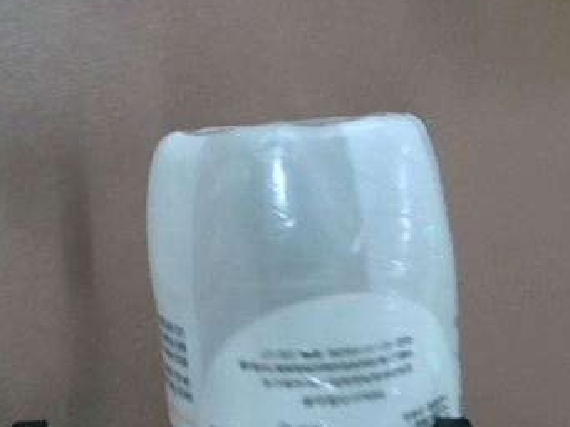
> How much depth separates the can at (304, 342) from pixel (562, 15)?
Approximately 7.9 cm.
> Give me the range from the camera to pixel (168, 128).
It's roughly 18.9 cm from the lens.
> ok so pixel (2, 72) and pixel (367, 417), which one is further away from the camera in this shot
Pixel (2, 72) is further.
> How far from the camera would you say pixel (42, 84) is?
17.9 cm, roughly.
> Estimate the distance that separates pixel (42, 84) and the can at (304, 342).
10.5 cm or so.
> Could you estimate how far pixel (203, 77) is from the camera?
The depth is 18.9 cm.
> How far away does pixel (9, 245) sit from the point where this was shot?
Around 18.2 cm.
